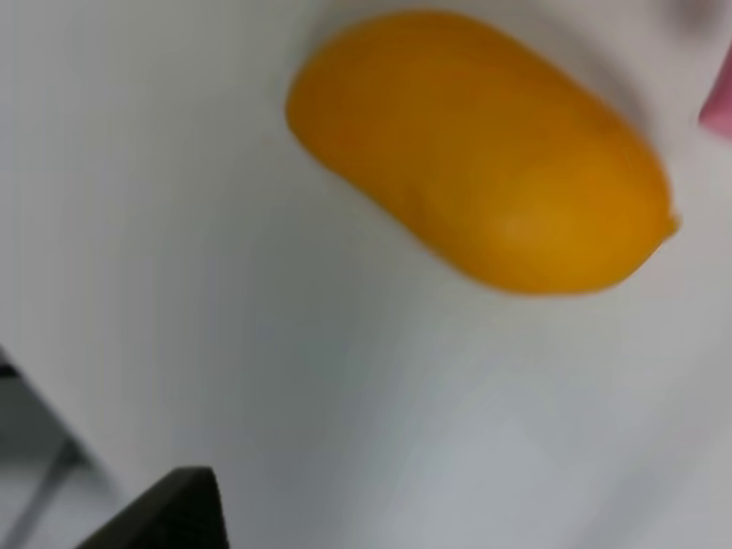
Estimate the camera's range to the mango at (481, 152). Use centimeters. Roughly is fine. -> Around 25 cm
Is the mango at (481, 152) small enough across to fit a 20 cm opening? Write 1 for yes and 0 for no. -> 1
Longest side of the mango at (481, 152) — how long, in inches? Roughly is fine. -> Around 5 in
